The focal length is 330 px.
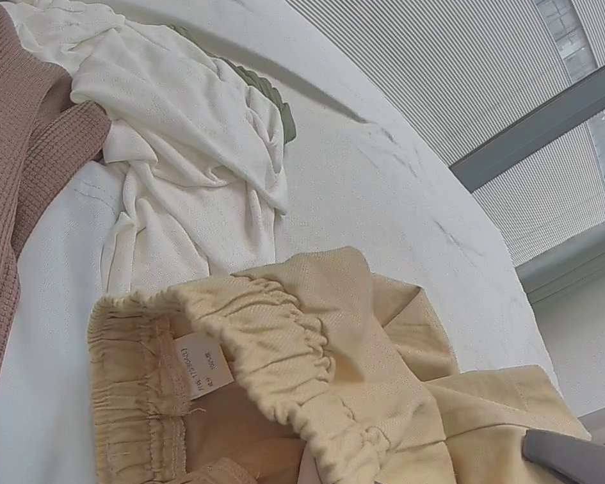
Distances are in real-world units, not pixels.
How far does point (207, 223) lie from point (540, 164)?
5.721ft

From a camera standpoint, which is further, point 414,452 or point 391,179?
point 391,179

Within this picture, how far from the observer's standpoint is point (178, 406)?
0.411 ft

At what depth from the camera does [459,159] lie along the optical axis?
1486 mm

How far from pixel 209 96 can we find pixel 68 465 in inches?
8.62

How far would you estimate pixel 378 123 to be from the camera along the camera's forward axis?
74.9 centimetres

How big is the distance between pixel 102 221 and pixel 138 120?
0.203 ft

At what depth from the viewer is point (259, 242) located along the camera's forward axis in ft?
0.681

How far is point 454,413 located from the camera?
0.112m

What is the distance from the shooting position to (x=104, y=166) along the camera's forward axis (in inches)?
6.57

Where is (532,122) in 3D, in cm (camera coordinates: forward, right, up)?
(122.8, 96.9, 56.9)

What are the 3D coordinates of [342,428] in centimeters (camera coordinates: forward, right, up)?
(7.1, 0.9, -4.5)

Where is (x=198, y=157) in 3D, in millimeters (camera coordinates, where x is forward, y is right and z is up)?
(195, -61, 50)

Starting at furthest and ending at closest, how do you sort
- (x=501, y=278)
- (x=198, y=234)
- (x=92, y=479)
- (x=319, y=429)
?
(x=501, y=278) → (x=198, y=234) → (x=92, y=479) → (x=319, y=429)

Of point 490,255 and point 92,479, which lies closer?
point 92,479

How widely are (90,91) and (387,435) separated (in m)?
0.210

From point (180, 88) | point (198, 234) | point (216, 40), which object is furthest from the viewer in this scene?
point (216, 40)

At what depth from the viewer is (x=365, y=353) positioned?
94 millimetres

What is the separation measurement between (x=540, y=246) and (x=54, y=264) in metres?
2.134

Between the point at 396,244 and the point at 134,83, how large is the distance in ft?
1.144

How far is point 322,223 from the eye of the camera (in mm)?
334

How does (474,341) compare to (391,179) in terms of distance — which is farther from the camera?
(391,179)

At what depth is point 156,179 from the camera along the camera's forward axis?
17.6cm
